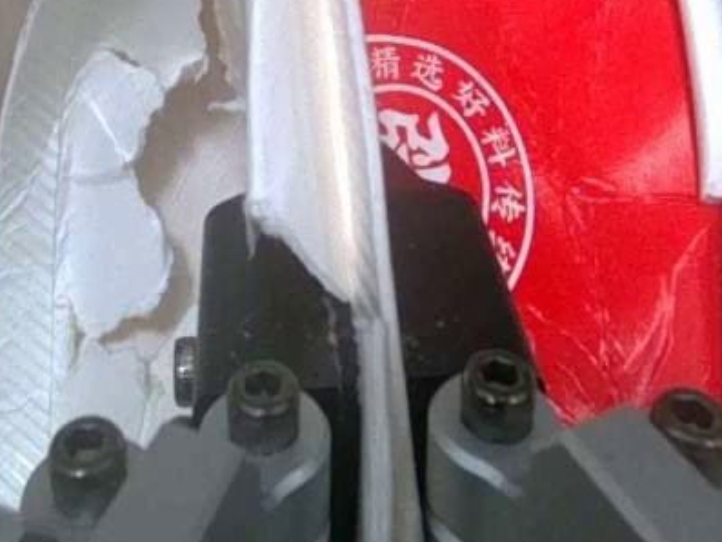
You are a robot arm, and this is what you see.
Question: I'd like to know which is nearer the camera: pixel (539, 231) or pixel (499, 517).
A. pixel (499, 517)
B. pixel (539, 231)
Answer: A

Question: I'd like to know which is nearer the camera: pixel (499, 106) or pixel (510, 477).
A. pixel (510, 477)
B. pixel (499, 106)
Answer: A

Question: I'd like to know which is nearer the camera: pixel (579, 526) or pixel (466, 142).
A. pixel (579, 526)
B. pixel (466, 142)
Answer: A

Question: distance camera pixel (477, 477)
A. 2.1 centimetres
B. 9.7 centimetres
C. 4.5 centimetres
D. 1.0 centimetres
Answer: B

